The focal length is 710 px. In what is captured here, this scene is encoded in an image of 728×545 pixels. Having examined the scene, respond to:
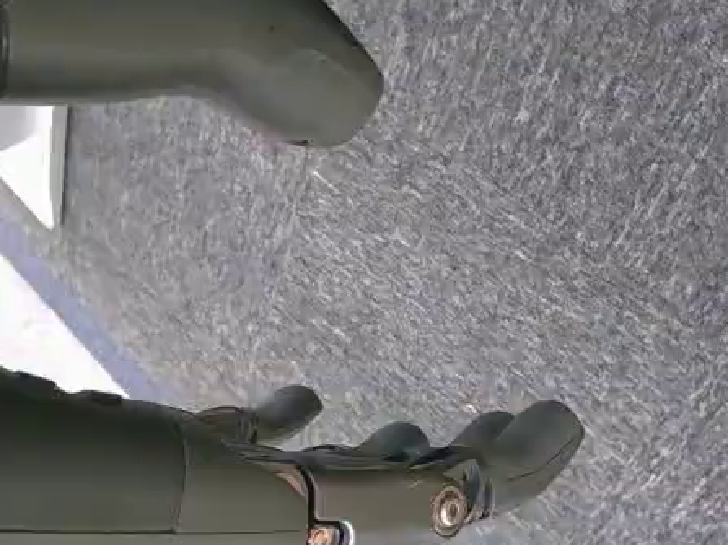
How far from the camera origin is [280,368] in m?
1.031

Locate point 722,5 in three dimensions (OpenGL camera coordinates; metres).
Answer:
(0.271, 0.202, -0.532)

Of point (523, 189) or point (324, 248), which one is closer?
point (523, 189)

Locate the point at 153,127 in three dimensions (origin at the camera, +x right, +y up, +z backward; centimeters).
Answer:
(-30.6, 21.0, -105.5)

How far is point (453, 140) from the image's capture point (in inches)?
28.85

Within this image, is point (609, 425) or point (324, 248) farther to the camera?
point (324, 248)

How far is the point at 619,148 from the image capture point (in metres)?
0.622

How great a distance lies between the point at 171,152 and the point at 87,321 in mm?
486

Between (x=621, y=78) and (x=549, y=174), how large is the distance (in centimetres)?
11.1

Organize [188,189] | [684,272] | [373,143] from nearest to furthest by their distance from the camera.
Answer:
[684,272]
[373,143]
[188,189]

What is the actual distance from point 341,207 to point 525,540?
0.458m

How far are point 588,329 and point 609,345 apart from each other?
27 mm

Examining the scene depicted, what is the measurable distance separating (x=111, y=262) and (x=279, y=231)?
1.462ft

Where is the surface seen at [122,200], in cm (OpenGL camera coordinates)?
(-39.2, 11.5, -117.2)

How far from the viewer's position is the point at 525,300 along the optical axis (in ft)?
2.421

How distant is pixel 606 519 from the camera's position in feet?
2.392

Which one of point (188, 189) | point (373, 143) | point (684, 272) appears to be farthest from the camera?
point (188, 189)

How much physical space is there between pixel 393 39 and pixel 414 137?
0.332ft

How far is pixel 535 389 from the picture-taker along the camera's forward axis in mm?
760

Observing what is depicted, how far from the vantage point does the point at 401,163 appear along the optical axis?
2.576ft

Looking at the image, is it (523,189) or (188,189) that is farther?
(188,189)

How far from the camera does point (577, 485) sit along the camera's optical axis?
0.749m

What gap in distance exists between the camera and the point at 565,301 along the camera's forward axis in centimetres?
70.7
